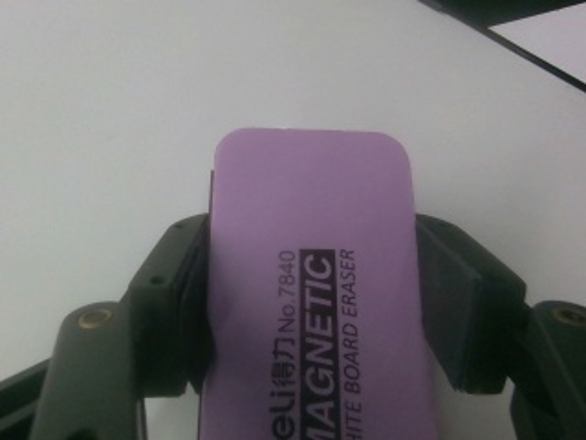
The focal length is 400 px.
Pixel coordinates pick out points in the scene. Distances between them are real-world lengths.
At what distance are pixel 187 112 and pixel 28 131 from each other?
0.052 m

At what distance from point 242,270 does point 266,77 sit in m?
0.081

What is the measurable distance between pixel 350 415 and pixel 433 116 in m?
0.104

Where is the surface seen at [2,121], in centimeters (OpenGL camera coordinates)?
(-9.5, 3.2, -12.5)

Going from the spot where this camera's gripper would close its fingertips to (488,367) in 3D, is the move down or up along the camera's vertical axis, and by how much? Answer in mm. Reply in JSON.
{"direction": "down", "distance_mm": 18}

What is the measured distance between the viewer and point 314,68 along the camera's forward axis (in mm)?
141

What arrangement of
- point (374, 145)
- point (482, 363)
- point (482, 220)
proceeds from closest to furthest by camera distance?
point (482, 363) < point (374, 145) < point (482, 220)

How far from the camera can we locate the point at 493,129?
140 mm

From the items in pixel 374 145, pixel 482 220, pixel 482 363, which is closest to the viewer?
pixel 482 363

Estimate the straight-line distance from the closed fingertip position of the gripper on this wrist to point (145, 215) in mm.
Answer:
50

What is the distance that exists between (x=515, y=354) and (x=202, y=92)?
0.379 ft

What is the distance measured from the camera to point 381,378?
0.258 ft

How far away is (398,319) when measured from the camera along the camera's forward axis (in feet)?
0.273

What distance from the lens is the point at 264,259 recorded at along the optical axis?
0.084 m

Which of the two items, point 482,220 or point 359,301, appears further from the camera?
point 482,220

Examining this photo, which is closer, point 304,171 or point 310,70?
point 304,171

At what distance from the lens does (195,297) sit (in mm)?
76

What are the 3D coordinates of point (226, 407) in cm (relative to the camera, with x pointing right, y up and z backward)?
(-1.3, -3.6, -7.5)

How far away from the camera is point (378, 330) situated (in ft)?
0.269

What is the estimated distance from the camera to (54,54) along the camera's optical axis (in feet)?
0.438

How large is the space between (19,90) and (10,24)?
0.093 feet

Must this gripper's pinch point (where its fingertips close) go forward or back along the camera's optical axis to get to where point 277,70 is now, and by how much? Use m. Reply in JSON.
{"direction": "forward", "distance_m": 0.025}

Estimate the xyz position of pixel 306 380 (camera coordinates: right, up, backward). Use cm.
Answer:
(0.3, -3.1, -7.7)

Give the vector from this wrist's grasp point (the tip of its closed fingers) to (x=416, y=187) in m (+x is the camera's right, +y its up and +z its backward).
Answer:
(0.036, 0.018, -0.017)

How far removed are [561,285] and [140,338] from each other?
0.123m

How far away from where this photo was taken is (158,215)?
12.0cm
